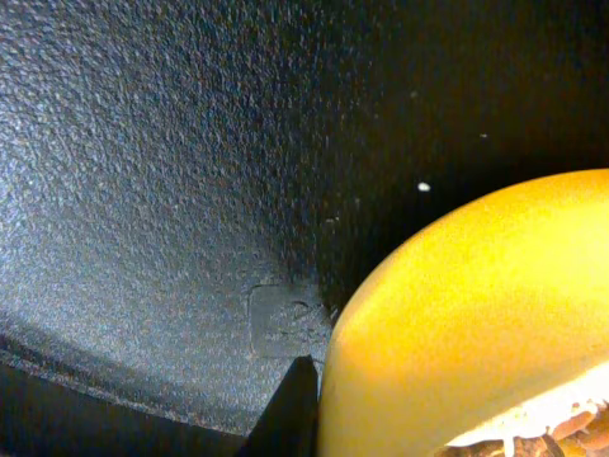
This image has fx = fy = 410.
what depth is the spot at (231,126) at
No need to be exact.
Roughly 7 centimetres.
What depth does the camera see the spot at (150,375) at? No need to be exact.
It's roughly 12 centimetres from the lens.
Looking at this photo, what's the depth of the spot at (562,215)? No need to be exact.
It's roughly 7 centimetres from the lens.
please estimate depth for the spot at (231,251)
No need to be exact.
Depth: 9 centimetres.
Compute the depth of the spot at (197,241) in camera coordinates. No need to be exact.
Depth: 9 centimetres.
